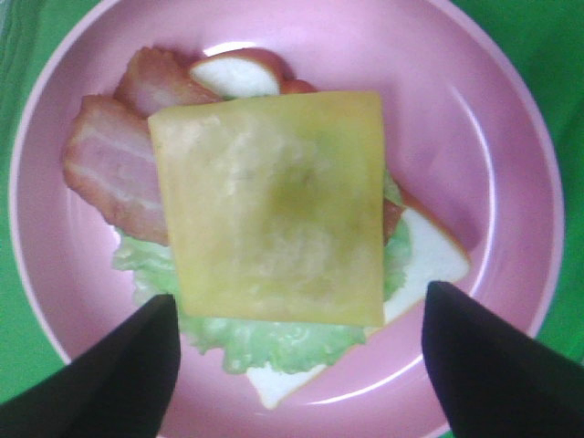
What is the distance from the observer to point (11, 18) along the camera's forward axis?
207 mm

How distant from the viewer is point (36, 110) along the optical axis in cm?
17.7

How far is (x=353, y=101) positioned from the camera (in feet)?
0.484

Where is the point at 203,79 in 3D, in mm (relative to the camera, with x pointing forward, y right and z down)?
(172, -33, -46)

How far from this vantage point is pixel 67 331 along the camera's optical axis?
0.656ft

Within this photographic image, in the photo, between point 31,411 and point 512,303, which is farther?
point 512,303

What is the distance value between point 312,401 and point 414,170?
0.119m

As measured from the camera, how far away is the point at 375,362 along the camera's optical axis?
0.215 m

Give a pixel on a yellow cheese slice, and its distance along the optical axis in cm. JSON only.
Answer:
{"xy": [269, 206], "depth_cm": 15.8}

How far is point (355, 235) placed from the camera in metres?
0.158

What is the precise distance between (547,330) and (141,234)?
7.19 inches

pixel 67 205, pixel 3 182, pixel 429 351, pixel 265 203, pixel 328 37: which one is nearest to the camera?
pixel 429 351

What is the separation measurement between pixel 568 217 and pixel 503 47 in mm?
77

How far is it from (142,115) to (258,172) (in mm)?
58

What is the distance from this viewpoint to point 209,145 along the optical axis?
0.156 m

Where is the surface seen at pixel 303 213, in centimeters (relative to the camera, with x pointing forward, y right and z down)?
(15.7, 0.4, 0.4)

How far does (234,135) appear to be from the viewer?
0.155 m

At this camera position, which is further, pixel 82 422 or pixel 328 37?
pixel 328 37
